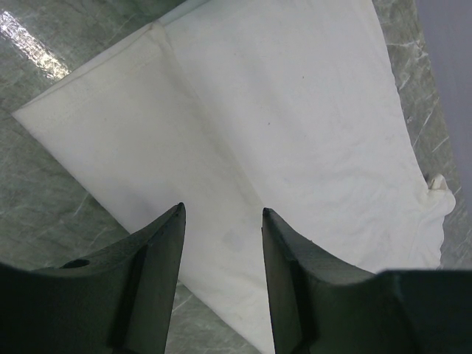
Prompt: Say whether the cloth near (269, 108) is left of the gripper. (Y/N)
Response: N

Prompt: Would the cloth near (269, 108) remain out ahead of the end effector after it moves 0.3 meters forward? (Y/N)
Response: N

